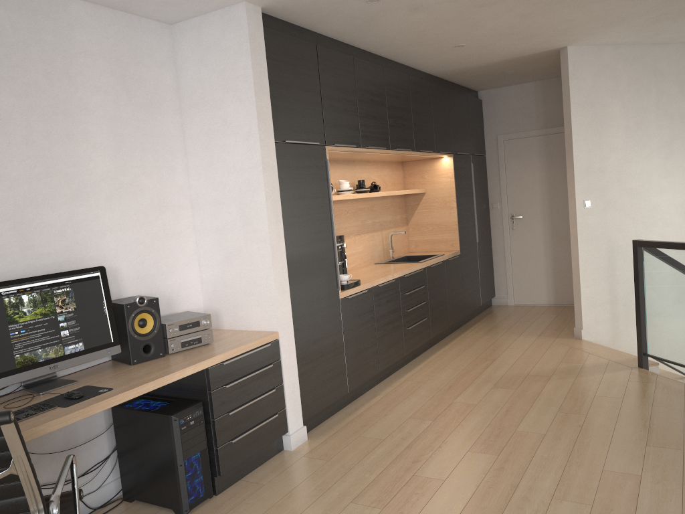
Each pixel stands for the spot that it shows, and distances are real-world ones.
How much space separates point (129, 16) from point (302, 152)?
1.29 meters

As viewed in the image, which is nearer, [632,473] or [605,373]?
[632,473]

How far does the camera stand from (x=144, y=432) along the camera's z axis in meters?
3.05

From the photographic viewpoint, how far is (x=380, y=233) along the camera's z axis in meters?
6.15

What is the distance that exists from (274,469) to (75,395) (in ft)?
4.28

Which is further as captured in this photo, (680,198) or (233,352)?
(680,198)

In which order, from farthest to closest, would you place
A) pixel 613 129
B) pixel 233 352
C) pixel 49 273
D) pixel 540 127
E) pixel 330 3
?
pixel 540 127 > pixel 613 129 > pixel 330 3 > pixel 233 352 > pixel 49 273

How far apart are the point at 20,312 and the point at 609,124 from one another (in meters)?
5.06

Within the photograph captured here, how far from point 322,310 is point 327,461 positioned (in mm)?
1012

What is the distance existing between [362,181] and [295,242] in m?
1.86

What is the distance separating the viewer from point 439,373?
497 centimetres

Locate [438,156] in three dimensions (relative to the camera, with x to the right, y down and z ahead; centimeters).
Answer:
(102, -106, 631)

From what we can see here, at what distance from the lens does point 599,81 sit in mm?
5452

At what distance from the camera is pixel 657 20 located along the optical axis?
4.72m

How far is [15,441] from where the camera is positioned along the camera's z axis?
175 cm

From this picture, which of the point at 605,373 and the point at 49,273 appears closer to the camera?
the point at 49,273

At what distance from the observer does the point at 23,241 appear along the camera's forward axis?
2869 millimetres

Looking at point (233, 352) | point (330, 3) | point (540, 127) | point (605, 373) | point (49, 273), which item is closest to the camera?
point (49, 273)

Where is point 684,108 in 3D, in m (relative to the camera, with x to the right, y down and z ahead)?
(3.29, -1.43, 5.71)

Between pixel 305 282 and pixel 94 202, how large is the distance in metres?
1.37

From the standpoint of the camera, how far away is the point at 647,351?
4.60 meters

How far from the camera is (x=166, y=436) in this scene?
2968 mm

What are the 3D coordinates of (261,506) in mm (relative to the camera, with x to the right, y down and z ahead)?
(-410, 1268, 3020)
